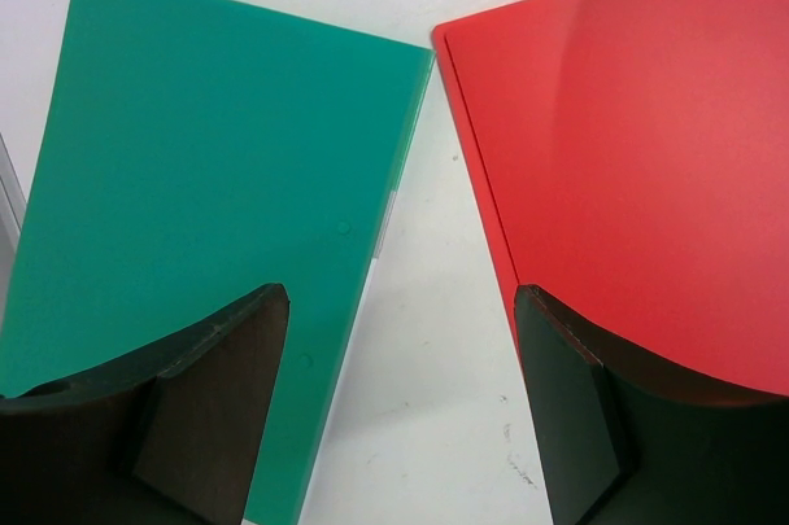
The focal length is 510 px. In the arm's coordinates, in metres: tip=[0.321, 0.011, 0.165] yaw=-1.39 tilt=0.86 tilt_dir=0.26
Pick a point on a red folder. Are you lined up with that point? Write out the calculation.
Red folder: at (641, 106)
Going straight down, the gripper lands at: (435, 260)
Offset right in the picture ≈ 0.121 m
Offset up in the picture ≈ 0.089 m
Picture right, in the arm's axes = (cos(yaw), sin(yaw)) = (cos(-1.39), sin(-1.39)) = (0.180, -0.984)
Picture up, in the arm's axes = (-sin(yaw), cos(yaw)) = (0.984, 0.180)
Move = offset right * picture right + offset up * picture up = 0.121 * (0.180, -0.984) + 0.089 * (0.984, 0.180) = (0.109, -0.103) m
Target = tip + move = (0.321, 0.011) + (0.109, -0.103) = (0.430, -0.092) m
Length of the move = sqrt(0.109^2 + (-0.103)^2) = 0.150 m
Lined up (within 0.02 m)? 0.150 >= 0.02, so no
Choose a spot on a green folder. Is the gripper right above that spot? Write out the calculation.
Green folder: at (226, 141)
Going straight down, the gripper lands at: (435, 260)
Offset right in the picture ≈ -0.127 m
Offset up in the picture ≈ 0.074 m
Picture right, in the arm's axes = (cos(yaw), sin(yaw)) = (cos(-1.39), sin(-1.39)) = (0.180, -0.984)
Picture up, in the arm's axes = (-sin(yaw), cos(yaw)) = (0.984, 0.180)
Move = offset right * picture right + offset up * picture up = -0.127 * (0.180, -0.984) + 0.074 * (0.984, 0.180) = (0.050, 0.138) m
Target = tip + move = (0.321, 0.011) + (0.050, 0.138) = (0.371, 0.149) m
Length of the move = sqrt(0.050^2 + 0.138^2) = 0.147 m
Lined up (within 0.02 m)? 0.147 >= 0.02, so no
